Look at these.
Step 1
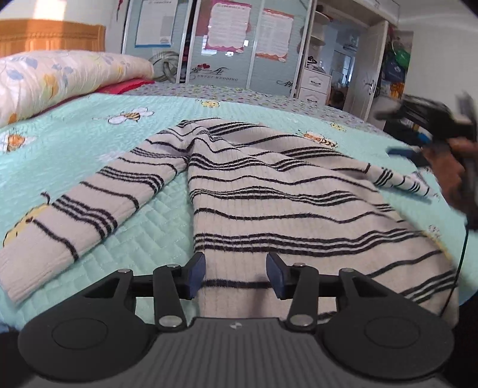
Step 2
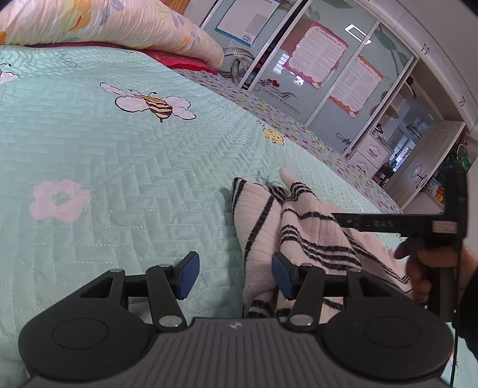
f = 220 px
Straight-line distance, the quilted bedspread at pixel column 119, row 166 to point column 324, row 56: 2.28 metres.
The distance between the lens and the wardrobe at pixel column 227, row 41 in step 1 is 1.94 metres.
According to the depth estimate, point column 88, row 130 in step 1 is 0.42 metres from the camera.
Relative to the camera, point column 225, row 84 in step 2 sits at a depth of 1.05 metres.
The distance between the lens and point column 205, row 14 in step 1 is 1.72 metres.
